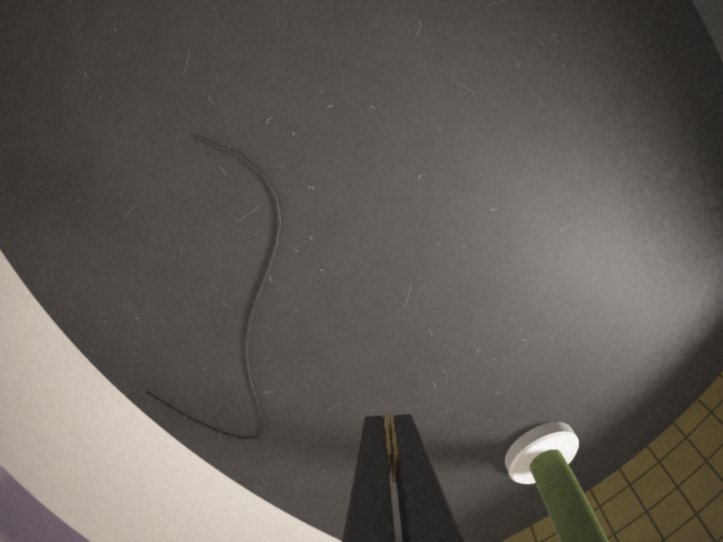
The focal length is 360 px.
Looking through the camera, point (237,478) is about 36.1 cm away.
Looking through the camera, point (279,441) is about 33.6 cm away.
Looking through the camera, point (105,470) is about 174.5 cm away.
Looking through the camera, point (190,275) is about 27.5 cm away.
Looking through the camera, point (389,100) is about 23.1 cm away.
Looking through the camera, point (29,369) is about 147.5 cm away.
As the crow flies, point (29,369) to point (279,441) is 233.5 cm.
